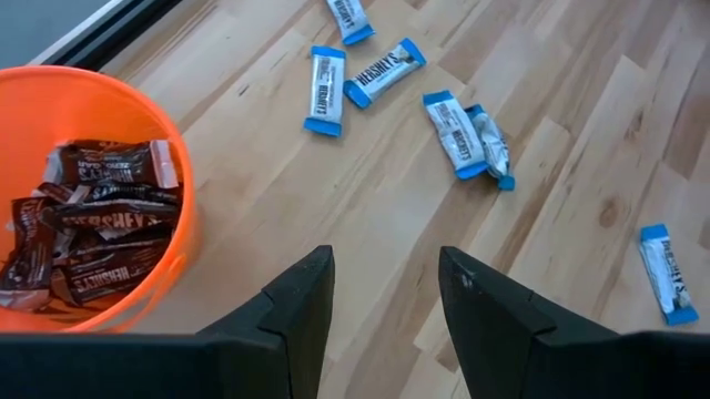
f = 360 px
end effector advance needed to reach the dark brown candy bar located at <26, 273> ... 0.087 m
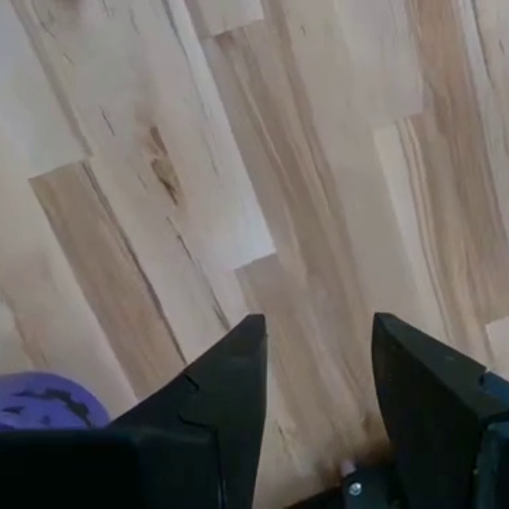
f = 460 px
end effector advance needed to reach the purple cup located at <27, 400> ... 0.133 m
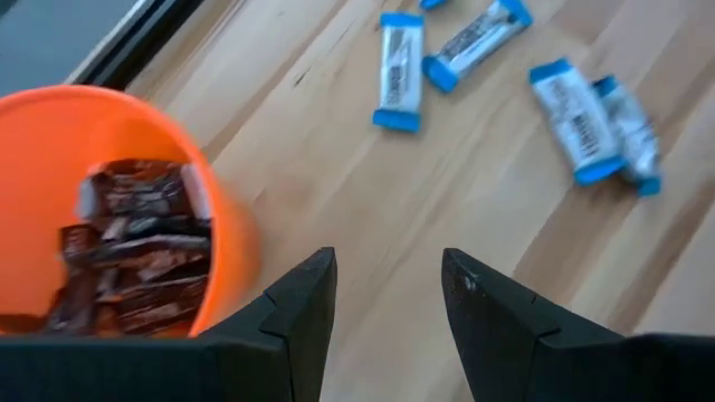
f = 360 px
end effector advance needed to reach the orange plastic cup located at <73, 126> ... 0.085 m
